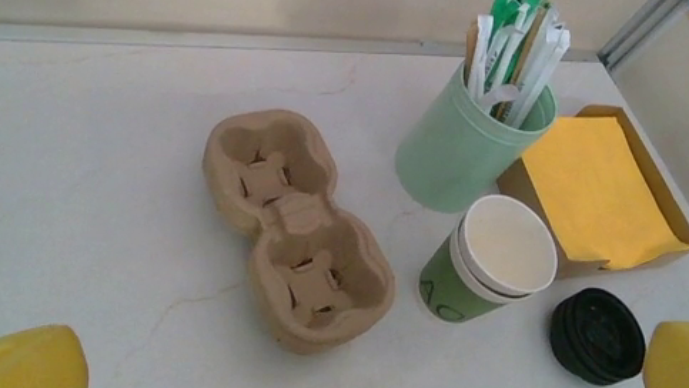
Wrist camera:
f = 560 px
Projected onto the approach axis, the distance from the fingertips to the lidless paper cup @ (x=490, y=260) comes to 29.8 cm.
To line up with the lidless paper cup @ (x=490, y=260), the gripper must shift right.
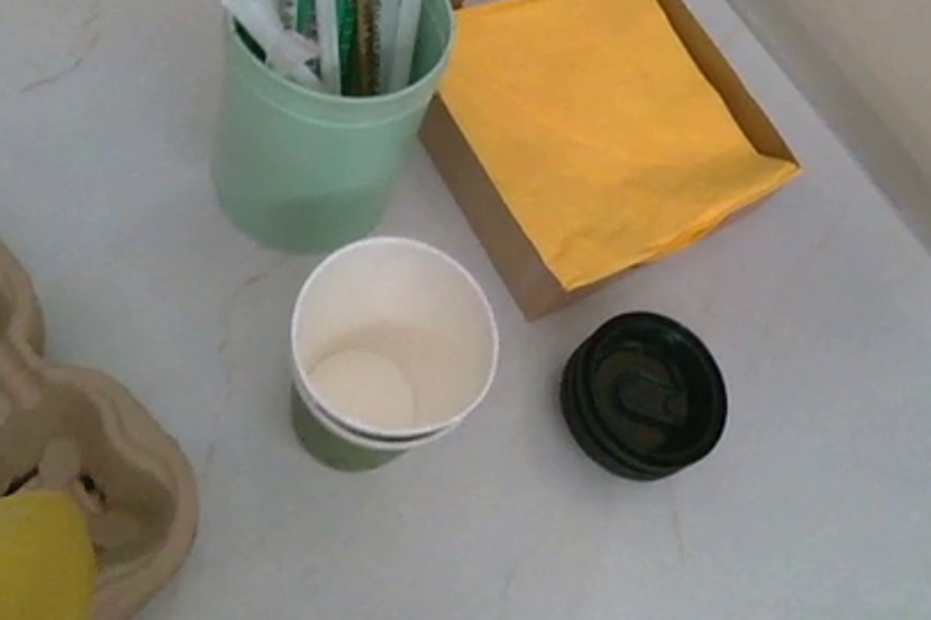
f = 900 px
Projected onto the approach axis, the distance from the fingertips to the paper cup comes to 31.8 cm.
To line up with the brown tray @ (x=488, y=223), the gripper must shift left.
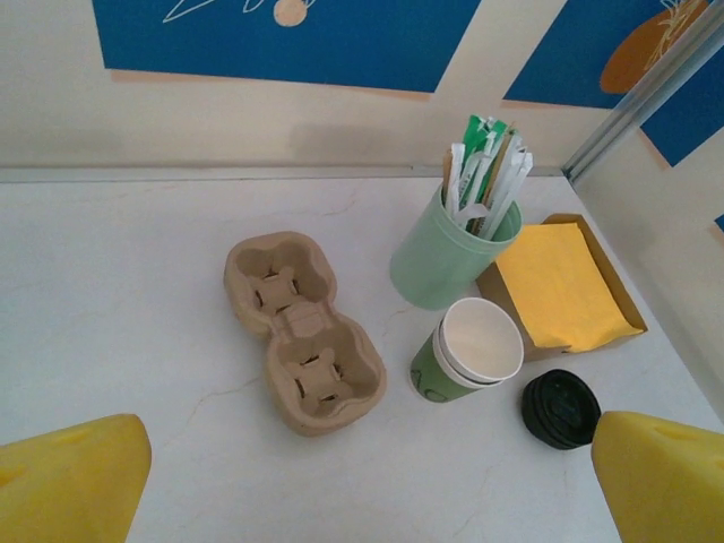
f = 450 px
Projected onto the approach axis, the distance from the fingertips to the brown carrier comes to 29.5 cm.
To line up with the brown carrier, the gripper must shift left.
